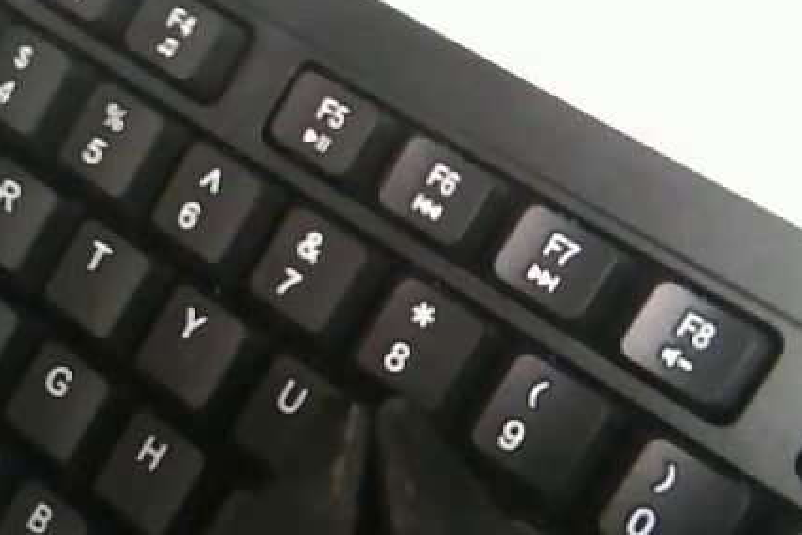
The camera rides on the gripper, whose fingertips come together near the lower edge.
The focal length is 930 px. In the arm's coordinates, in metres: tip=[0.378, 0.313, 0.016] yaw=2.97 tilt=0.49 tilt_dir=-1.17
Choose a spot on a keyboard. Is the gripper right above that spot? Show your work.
Keyboard: pixel (122, 197)
Spot straight below the gripper: (385, 502)
Gap right in the image ≈ -0.043 m
Gap up in the image ≈ 0.042 m
Image right, in the arm's axes = (cos(yaw), sin(yaw)) = (cos(2.97), sin(2.97)) = (-0.985, 0.171)
Image up, in the arm's axes = (-sin(yaw), cos(yaw)) = (-0.171, -0.985)
Move = gap right × image right + gap up × image up = -0.043 × (-0.985, 0.171) + 0.042 × (-0.171, -0.985) = (0.035, -0.049) m
Goal = tip + move = (0.378, 0.313) + (0.035, -0.049) = (0.413, 0.264) m
Length of the move = √(0.035² + (-0.049)²) = 0.060 m
Lined up (within 0.02 m)? 0.060 ≥ 0.02, so no
